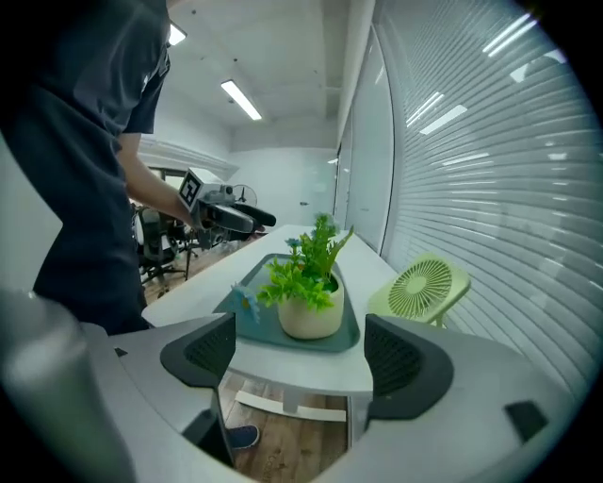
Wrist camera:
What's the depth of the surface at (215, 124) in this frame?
2.62 meters
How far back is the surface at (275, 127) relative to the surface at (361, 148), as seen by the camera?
2.09 meters
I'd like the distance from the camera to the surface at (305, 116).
2.89 meters
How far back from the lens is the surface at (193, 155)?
2.09 meters
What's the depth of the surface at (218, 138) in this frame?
2.92 meters
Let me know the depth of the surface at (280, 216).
3.95 meters
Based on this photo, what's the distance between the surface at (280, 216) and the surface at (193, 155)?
2.54 meters
